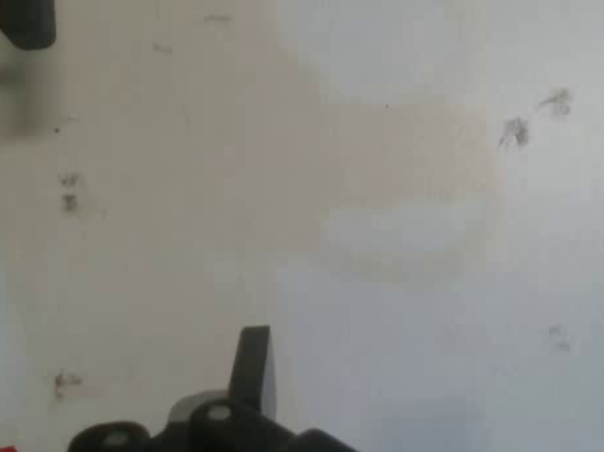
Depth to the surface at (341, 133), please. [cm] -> 31.3
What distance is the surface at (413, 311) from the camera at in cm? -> 30.3
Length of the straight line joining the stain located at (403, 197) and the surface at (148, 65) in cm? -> 11.6
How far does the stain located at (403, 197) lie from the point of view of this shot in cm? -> 30.9
